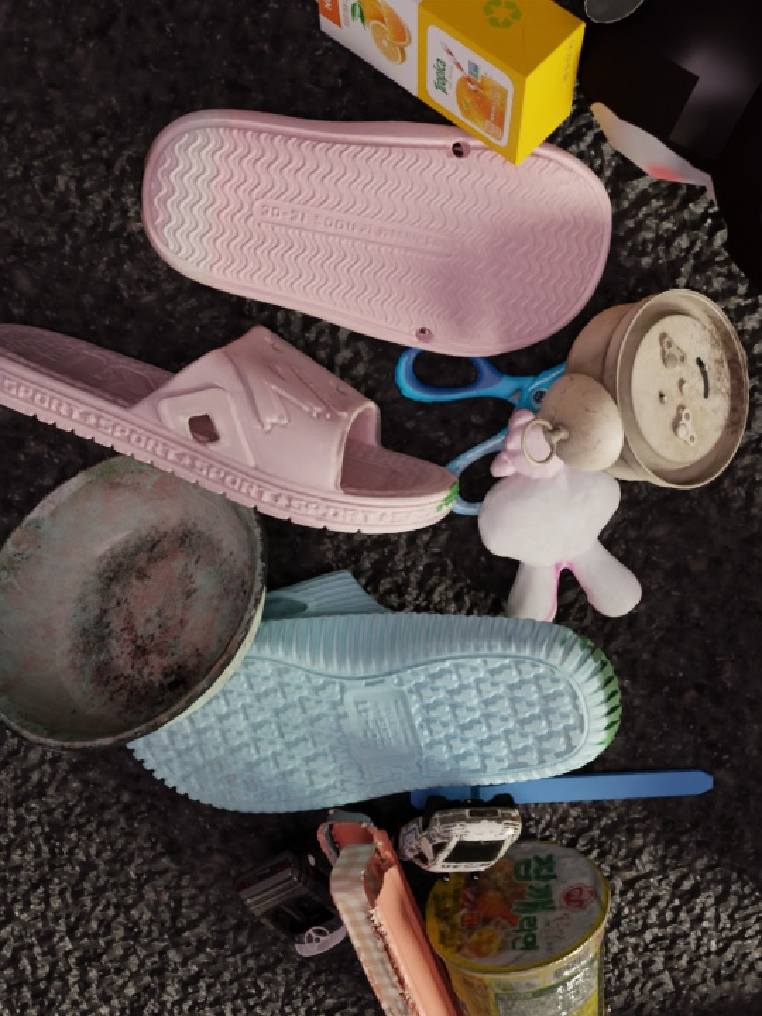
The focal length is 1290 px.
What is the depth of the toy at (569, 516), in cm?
65.8
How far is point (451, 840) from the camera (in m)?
0.651
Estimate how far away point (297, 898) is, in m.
0.678
